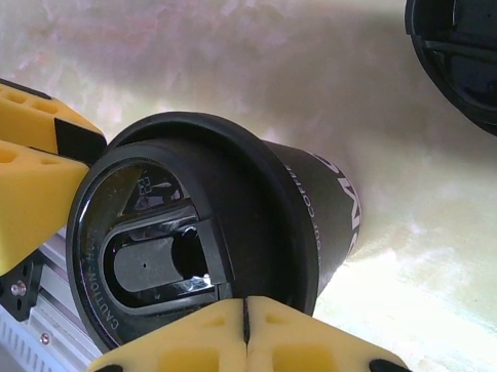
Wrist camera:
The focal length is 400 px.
The hand-frame displacement from the fingertips to the black lid seen at x=485, y=7 is 77 millimeters right, 64 millimeters up and 66 millimeters forward.
